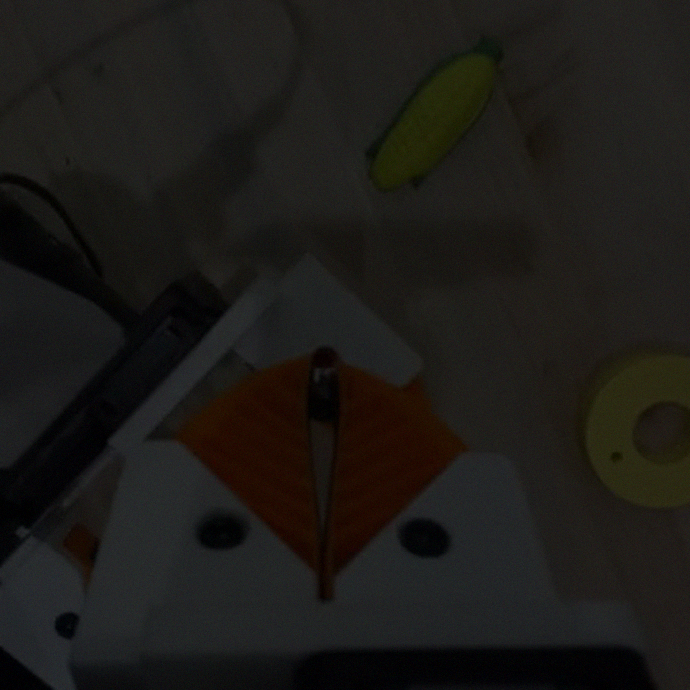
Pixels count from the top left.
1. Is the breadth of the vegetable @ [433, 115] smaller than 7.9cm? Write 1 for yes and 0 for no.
1
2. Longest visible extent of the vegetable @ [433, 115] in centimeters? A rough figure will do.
9cm
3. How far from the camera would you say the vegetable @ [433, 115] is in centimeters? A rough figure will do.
36cm
